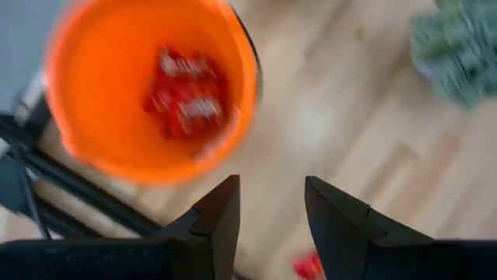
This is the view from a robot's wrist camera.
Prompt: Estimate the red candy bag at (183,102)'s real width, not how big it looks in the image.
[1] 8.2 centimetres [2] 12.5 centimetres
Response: [1] 8.2 centimetres

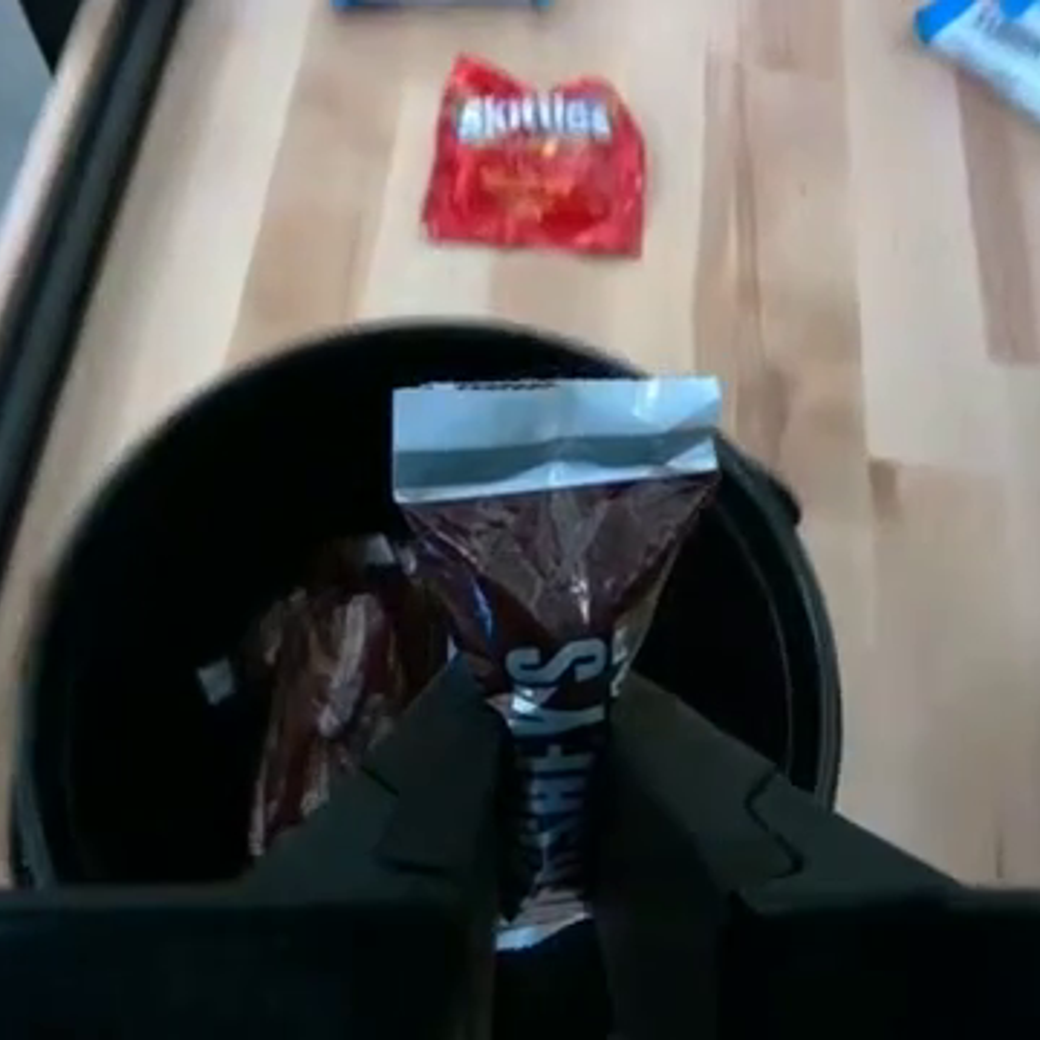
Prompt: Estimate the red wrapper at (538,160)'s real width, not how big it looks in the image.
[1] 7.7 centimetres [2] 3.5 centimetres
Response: [1] 7.7 centimetres

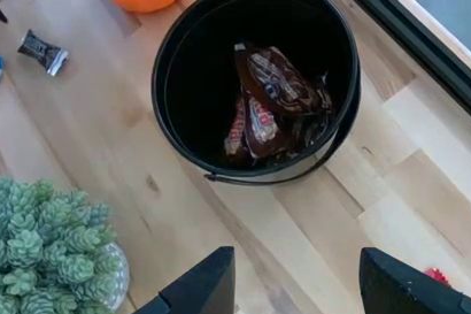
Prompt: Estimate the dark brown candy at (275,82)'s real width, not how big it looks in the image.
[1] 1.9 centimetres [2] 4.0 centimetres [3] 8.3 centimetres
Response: [2] 4.0 centimetres

